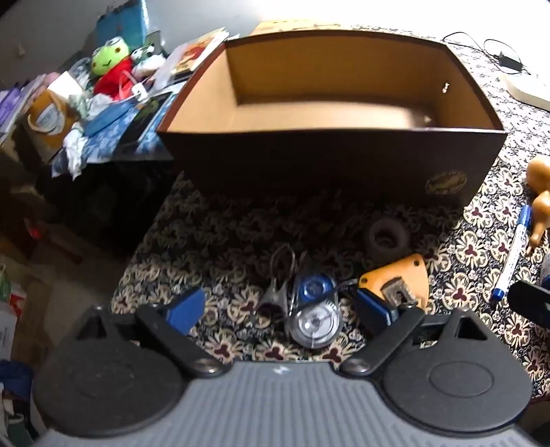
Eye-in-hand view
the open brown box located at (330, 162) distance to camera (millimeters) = 202
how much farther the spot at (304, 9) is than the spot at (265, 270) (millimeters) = 256
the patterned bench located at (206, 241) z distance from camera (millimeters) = 265
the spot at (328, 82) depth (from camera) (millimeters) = 333
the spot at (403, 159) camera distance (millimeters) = 182
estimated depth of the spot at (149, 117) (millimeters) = 434
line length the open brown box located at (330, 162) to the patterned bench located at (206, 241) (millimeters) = 151
